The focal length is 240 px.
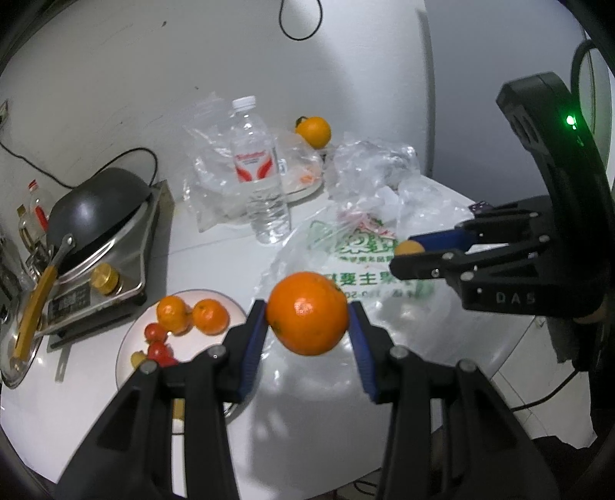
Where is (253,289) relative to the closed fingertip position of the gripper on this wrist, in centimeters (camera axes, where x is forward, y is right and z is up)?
(17.4, -7.0, -1.9)

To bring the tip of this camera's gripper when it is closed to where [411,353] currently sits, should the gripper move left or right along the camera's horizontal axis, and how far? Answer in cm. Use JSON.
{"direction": "right", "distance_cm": 3.9}

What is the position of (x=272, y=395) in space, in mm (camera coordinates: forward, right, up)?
(188, -31, -137)

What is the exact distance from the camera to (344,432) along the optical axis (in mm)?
153

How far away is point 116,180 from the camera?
34.9 centimetres

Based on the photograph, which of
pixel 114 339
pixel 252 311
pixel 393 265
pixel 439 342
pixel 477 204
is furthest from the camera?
pixel 477 204

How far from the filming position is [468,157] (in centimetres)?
51.1

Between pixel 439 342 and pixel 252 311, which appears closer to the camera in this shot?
pixel 252 311

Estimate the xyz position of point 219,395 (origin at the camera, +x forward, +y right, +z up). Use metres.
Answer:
(0.061, -0.028, -0.047)

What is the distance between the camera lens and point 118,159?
46.1 cm

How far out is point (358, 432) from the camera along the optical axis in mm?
151

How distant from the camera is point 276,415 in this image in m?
0.17

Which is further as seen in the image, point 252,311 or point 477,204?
point 477,204

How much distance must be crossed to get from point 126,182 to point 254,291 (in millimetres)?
370

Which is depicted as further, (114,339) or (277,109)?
(277,109)

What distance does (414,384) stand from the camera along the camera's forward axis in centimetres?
5.9

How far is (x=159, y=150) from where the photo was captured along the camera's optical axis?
51.2 cm

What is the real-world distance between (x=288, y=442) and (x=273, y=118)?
27.53 inches

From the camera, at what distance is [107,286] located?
0.22 metres

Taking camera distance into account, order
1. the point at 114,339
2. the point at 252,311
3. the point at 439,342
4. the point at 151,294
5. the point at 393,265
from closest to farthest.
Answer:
the point at 252,311
the point at 393,265
the point at 439,342
the point at 114,339
the point at 151,294

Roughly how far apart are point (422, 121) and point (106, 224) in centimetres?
107.0

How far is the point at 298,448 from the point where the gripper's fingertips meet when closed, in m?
0.13

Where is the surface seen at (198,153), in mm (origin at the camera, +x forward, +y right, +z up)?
(373, -195, 172)

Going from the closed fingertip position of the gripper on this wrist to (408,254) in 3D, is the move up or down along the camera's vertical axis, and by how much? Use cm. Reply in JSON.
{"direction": "up", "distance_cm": 3.1}

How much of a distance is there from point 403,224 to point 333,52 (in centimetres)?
59.2

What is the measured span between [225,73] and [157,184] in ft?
1.16

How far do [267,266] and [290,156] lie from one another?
0.24 meters
